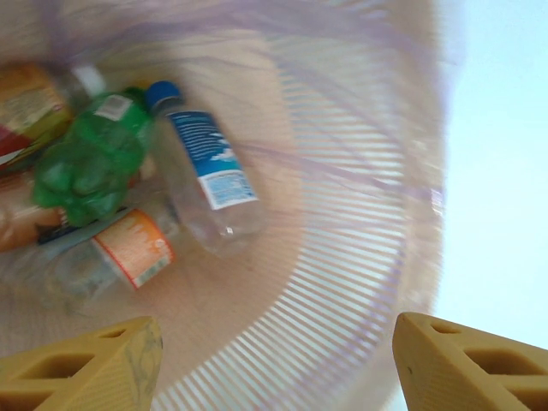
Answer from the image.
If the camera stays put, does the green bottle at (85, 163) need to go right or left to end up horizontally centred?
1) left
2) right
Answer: 2
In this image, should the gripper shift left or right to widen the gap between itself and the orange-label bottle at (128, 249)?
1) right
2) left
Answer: 1
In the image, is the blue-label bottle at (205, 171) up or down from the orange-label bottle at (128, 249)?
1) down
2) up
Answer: 2
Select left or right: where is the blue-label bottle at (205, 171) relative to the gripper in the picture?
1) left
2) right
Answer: 1
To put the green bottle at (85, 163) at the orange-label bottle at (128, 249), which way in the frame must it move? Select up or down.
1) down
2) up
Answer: 1
